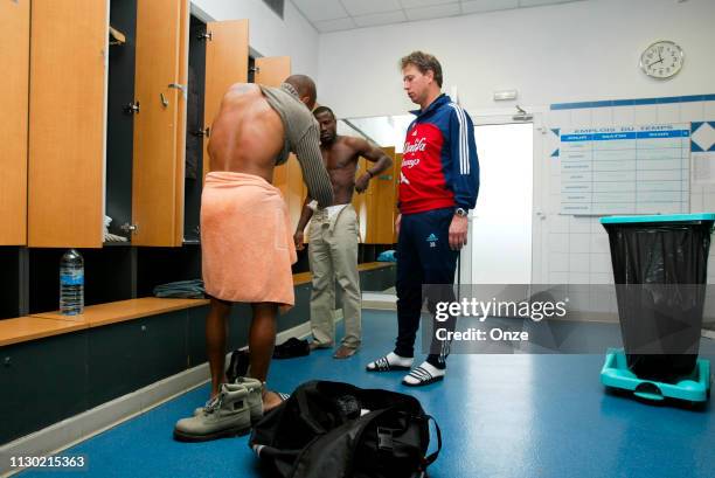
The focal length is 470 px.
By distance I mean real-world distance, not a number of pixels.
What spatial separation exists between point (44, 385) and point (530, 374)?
212 cm

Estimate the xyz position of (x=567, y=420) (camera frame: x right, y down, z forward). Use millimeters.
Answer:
(804, 694, 1805)

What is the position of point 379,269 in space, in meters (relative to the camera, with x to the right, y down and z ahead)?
(0.22, 0.30, 4.71)

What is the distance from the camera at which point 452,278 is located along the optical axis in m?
2.15

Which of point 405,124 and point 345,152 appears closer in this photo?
point 345,152

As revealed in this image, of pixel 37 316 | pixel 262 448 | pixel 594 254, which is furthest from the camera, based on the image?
pixel 594 254

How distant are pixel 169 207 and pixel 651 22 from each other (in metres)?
4.12

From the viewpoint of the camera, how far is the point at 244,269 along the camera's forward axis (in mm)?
1566

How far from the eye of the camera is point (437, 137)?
218 cm

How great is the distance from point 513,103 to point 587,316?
2004 mm

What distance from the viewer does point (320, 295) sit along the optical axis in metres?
2.88

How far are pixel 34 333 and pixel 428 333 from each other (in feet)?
7.98

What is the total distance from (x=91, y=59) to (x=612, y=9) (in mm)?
4111

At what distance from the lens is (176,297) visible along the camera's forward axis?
221 centimetres

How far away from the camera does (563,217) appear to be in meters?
4.18

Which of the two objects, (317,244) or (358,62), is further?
(358,62)

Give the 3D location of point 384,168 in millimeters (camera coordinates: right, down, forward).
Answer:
(170, -433, 2908)

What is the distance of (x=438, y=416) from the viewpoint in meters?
1.79

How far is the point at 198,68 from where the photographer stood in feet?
9.14

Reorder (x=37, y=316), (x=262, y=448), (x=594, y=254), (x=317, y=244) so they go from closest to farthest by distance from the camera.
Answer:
(x=262, y=448) → (x=37, y=316) → (x=317, y=244) → (x=594, y=254)

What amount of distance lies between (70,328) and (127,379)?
34 centimetres

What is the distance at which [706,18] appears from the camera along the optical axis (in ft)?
12.5

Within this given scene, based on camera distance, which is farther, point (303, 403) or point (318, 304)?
point (318, 304)
